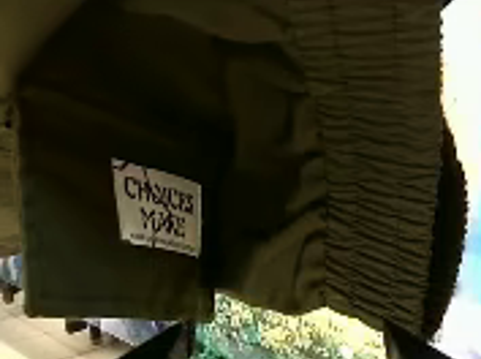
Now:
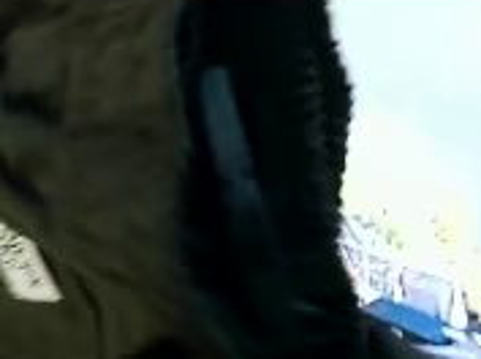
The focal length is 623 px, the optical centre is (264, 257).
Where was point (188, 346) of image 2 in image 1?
on the gripper
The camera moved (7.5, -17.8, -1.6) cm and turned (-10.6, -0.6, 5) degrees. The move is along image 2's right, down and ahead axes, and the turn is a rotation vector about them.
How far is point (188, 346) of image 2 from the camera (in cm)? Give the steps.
In image 1: it moves with the camera, so can't triangulate
Depth ≈ 15.0 cm
